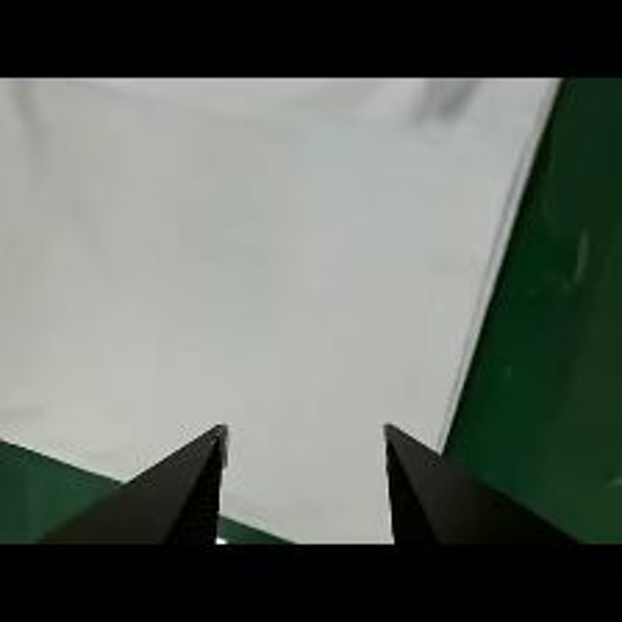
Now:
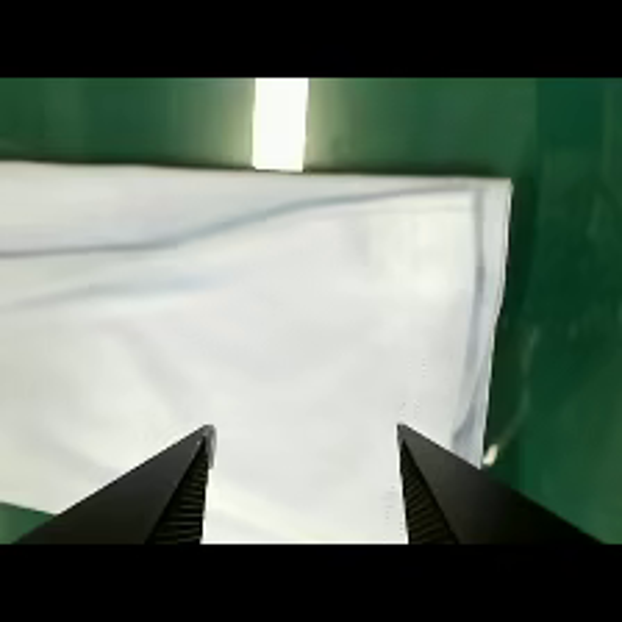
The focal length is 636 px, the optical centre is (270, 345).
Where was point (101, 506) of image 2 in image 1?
on the gripper
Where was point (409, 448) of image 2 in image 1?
on the gripper
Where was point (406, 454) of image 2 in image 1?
on the gripper
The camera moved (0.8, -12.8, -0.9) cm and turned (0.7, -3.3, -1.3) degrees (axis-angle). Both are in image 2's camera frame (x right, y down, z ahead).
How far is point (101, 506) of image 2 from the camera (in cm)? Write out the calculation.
Same point in image 1: it moves with the camera, so can't triangulate
Depth by eye ≈ 11.8 cm
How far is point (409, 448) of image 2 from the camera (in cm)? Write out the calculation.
Same point in image 1: it moves with the camera, so can't triangulate
Depth by eye ≈ 15.0 cm
